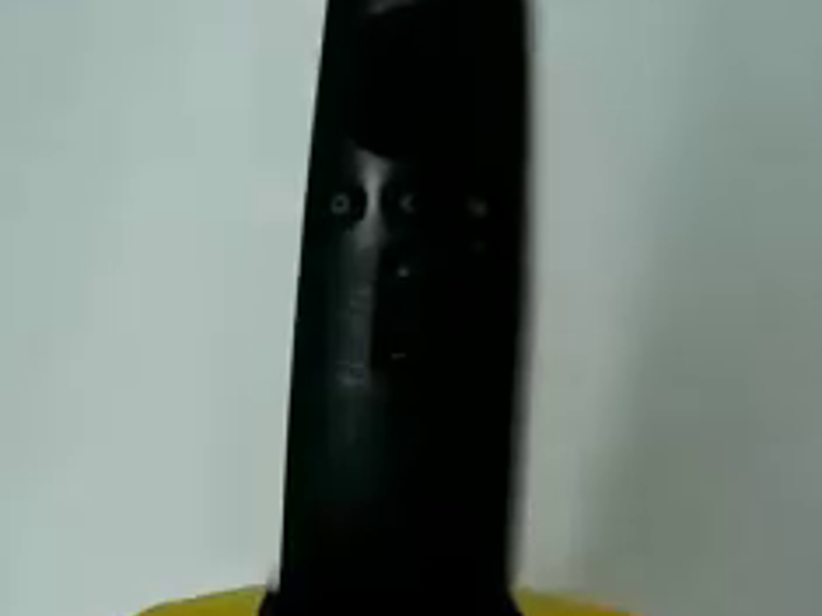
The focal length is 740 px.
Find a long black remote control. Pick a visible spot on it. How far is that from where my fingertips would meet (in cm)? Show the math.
Where the fingertips would meet: at (387, 506), depth ≈ 12.4 cm
Long black remote control: at (390, 610), depth ≈ 10.3 cm
Ahead = object depth - fingertip depth = 10.3 - 12.4 = -2.1 cm
Right of the fingertips ≈ 0.1 cm
Down from the fingertips ≈ 1.0 cm
Distance = sqrt(ahead^2 + right^2 + down^2) = sqrt((-2.1)^2 + 0.1^2 + 1.0^2) = 2.3 cm
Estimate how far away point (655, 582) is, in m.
0.129
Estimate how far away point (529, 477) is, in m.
0.136
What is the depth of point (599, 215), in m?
0.148
